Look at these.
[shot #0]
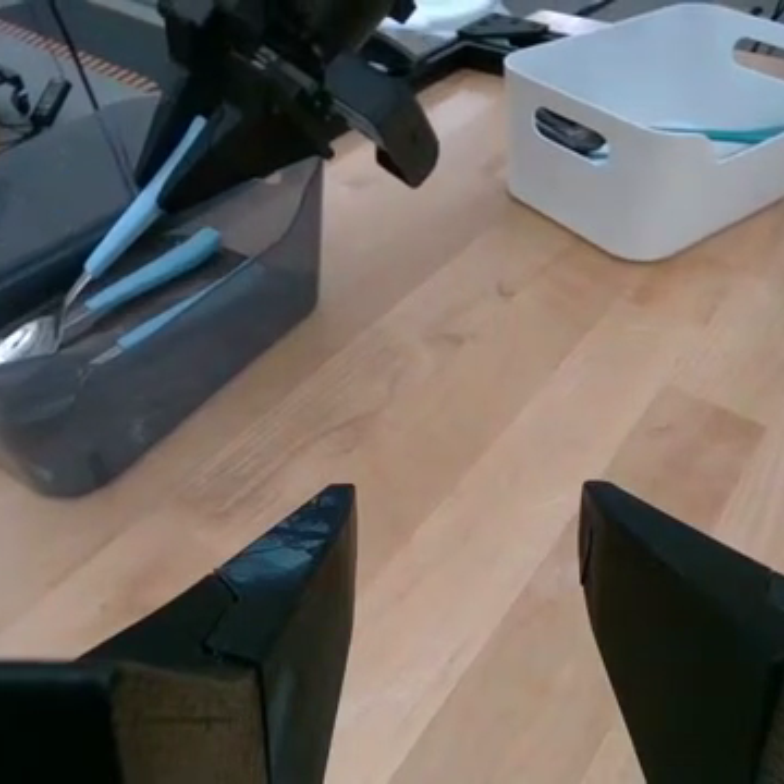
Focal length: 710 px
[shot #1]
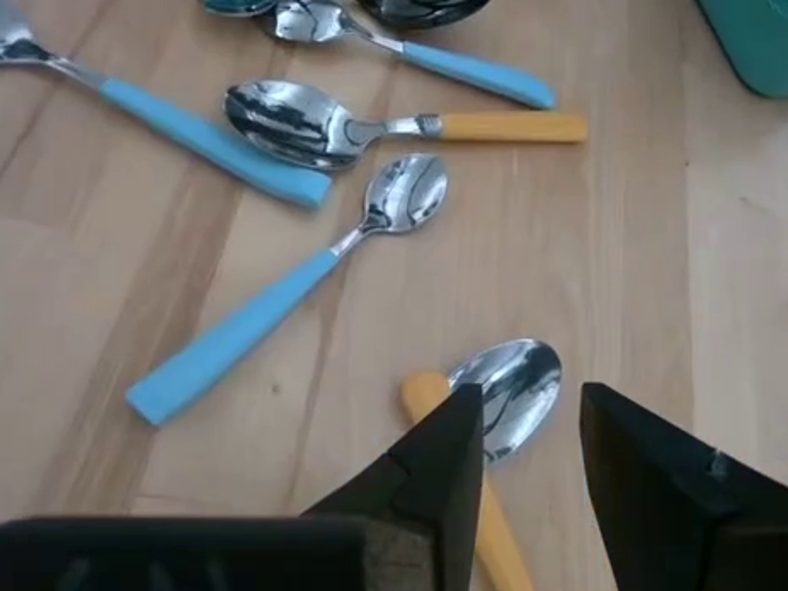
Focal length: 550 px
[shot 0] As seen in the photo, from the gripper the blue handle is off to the left.
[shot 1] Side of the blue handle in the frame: left.
